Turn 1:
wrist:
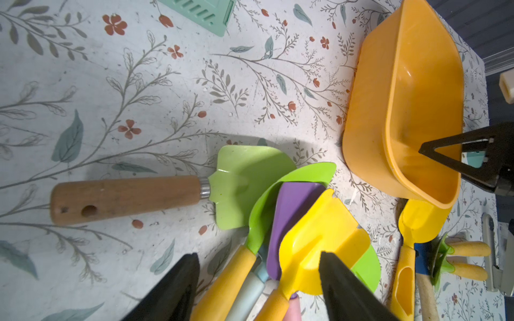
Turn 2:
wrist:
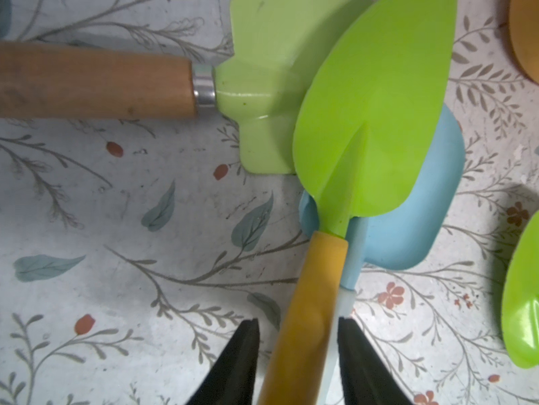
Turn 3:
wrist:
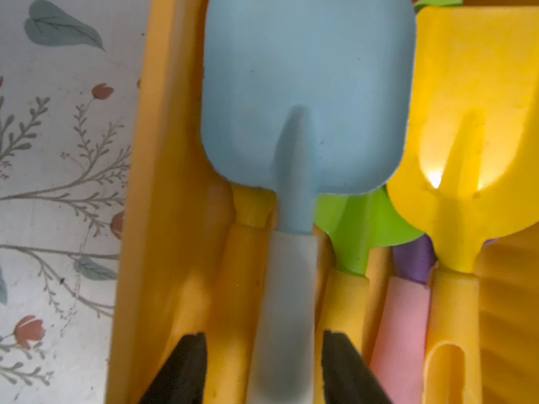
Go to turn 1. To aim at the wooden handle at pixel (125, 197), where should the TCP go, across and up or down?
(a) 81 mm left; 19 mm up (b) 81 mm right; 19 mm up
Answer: a
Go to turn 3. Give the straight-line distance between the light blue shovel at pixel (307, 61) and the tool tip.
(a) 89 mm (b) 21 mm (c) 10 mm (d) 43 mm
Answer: a
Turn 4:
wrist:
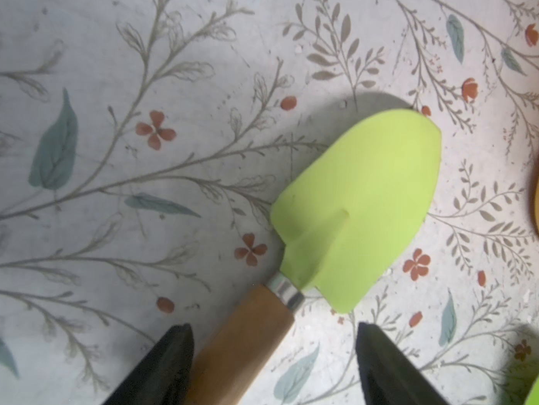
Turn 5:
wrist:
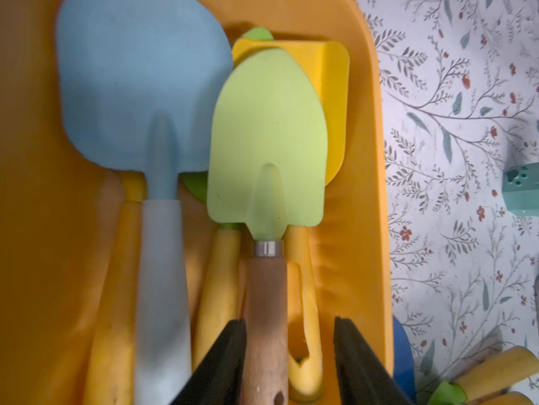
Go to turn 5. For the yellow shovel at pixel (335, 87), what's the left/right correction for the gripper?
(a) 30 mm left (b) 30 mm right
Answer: b
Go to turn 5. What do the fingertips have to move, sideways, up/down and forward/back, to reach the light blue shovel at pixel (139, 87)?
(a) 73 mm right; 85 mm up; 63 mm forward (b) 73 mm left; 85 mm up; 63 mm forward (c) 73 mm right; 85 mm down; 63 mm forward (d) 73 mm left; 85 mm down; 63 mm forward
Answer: b
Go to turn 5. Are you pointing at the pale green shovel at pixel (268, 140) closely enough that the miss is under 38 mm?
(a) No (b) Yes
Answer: a
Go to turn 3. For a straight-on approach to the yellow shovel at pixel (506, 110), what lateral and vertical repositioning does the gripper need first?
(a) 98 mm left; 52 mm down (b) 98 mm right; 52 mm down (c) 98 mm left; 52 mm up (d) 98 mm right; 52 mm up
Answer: d
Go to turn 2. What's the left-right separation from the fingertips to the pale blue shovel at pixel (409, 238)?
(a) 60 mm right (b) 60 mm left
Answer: a
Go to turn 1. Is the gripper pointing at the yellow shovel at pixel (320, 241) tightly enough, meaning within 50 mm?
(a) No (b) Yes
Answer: a
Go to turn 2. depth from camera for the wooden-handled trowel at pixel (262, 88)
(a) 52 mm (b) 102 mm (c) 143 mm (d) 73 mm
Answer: b
